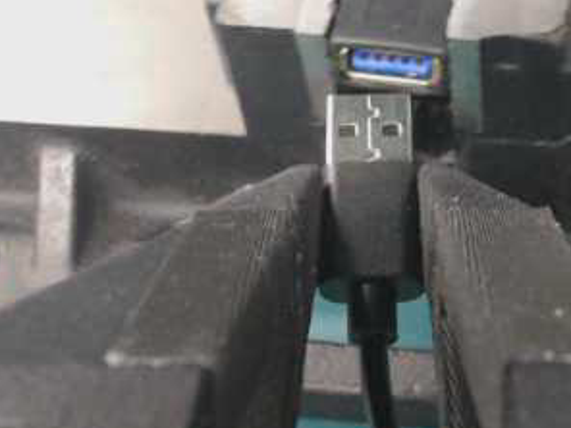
(1) What's the depth of the fixed female connector at <392, 58> in this frame in millimeters?
Solution: Judging by eye, the fixed female connector at <392, 58> is 193 mm from the camera.
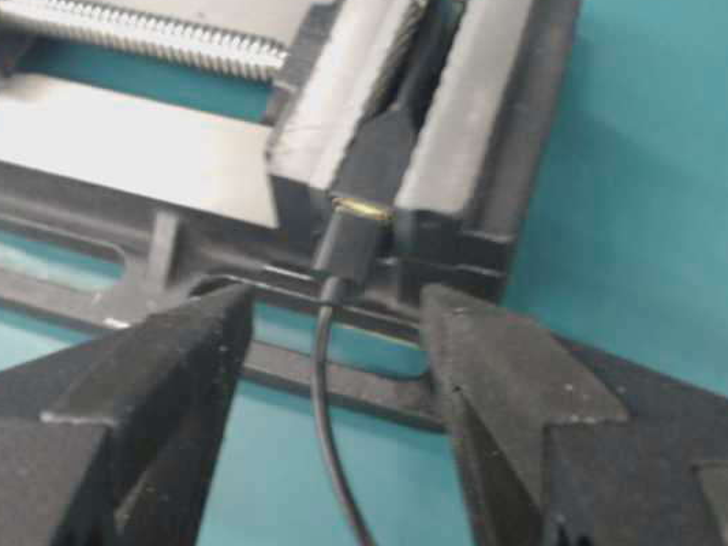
(2) What's the depth of the fixed female connector at <392, 130> in this frame in millimeters?
Solution: Judging by eye, the fixed female connector at <392, 130> is 243 mm from the camera.
